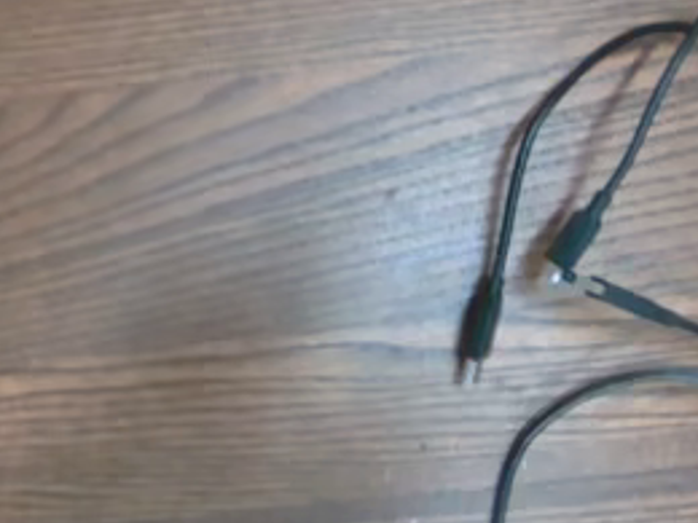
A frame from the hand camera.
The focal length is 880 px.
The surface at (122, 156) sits thirty-nine centimetres from the camera.
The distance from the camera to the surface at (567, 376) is thirty-nine centimetres.
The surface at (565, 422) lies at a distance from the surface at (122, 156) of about twenty-three centimetres.
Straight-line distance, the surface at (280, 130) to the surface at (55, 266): twelve centimetres.
